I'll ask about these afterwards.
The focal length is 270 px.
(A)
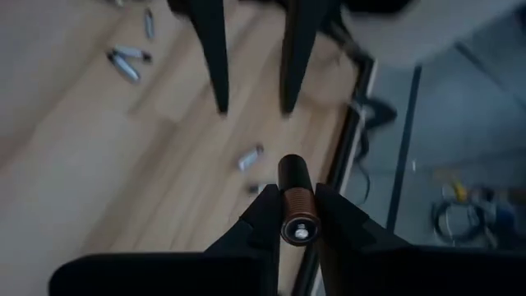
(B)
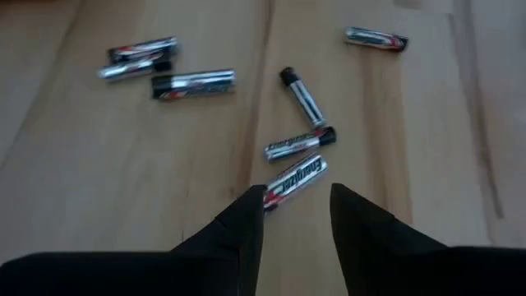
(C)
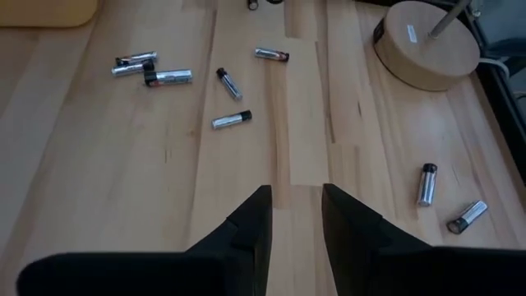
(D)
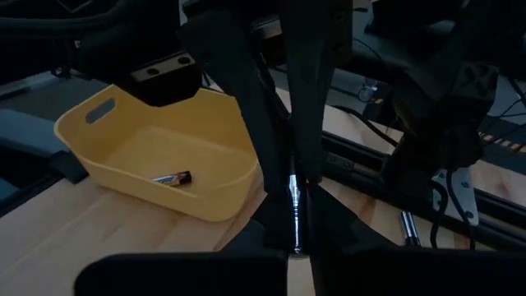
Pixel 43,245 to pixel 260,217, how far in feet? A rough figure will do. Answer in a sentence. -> A string stretched from pixel 43,245 to pixel 260,217 would measure 1ft.
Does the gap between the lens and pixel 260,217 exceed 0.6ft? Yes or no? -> No.
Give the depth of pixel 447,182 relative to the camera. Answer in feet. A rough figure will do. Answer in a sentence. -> Along the camera's viewing axis, pixel 447,182 is 1ft out.
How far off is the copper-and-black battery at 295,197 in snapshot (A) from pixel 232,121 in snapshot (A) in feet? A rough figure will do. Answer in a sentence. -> A string stretched from pixel 232,121 in snapshot (A) to the copper-and-black battery at 295,197 in snapshot (A) would measure 1ft.
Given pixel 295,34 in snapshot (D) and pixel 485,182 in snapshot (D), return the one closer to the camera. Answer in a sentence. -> Between pixel 485,182 in snapshot (D) and pixel 295,34 in snapshot (D), the nearer to the camera turns out to be pixel 295,34 in snapshot (D).
